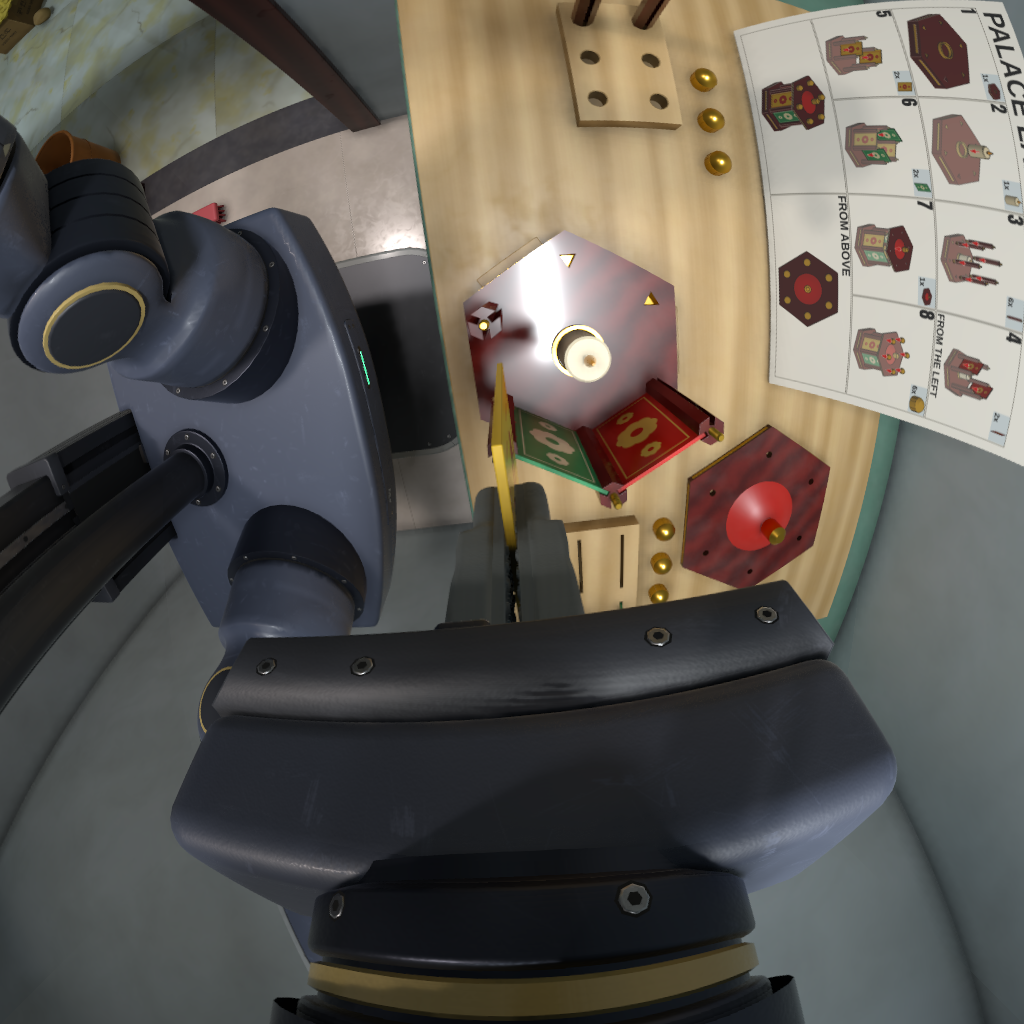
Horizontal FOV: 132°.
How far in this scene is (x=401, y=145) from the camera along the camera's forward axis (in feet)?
2.812

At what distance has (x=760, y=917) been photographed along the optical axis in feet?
1.140

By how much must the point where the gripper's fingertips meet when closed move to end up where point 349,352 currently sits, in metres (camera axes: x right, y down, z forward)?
(-0.147, -0.142, 0.201)

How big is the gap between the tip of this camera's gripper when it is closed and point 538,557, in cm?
5.1

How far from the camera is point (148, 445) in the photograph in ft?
1.245

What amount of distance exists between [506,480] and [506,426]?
0.049m

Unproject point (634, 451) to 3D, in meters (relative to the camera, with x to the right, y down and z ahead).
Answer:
(0.095, -0.047, 0.335)

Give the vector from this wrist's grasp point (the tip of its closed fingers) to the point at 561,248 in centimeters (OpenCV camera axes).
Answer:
(4.3, -22.9, 17.6)

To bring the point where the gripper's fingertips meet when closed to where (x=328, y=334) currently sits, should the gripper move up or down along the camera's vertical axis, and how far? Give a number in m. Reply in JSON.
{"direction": "up", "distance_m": 0.152}

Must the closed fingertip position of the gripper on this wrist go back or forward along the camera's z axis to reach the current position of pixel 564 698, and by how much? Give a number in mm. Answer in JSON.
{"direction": "back", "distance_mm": 103}

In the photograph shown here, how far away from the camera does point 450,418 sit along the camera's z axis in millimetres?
979

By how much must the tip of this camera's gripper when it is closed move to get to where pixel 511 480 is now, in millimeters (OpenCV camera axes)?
(0, -9, -19)

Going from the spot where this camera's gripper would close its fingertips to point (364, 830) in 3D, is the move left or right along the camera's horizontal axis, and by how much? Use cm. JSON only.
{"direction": "left", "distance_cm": 1.9}

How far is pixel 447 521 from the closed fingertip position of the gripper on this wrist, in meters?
1.246

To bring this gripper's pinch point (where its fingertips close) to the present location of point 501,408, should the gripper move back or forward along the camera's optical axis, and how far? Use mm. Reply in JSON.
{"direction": "back", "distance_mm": 19}

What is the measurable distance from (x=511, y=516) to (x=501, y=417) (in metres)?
0.033

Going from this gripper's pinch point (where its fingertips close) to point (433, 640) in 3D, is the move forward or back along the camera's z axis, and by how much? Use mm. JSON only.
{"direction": "back", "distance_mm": 89}

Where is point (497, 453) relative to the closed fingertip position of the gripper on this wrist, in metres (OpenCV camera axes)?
(-0.004, -0.014, -0.049)

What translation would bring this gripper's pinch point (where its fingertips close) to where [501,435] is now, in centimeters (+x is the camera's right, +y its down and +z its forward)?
(-0.3, -2.0, -4.4)
